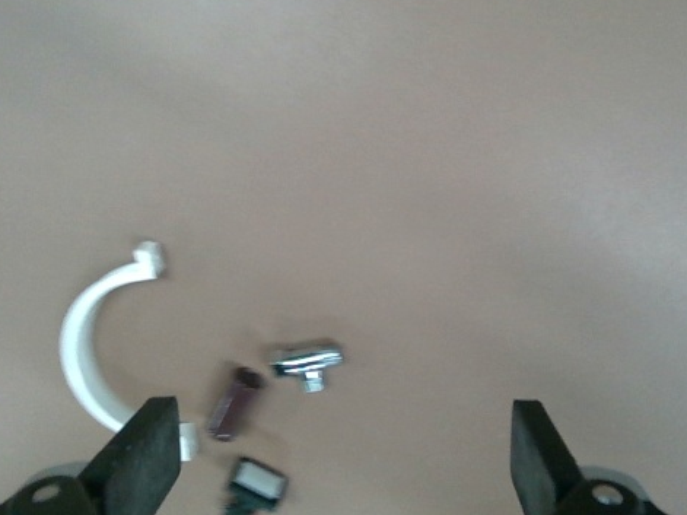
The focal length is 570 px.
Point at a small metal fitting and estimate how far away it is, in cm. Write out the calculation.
Location: (304, 361)
Edges: (272, 366), (330, 366)
Size in the image = 330 - 272 = 58 px
True size ~ 5.1 cm
Distance from the camera = focal length * true size / size in the image = 570 * 5.1 / 58 = 50.1 cm
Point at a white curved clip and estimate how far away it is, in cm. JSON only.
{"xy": [92, 393], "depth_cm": 50.2}
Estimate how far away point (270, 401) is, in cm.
51.6
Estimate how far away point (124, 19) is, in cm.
45.2
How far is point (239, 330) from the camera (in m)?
0.503
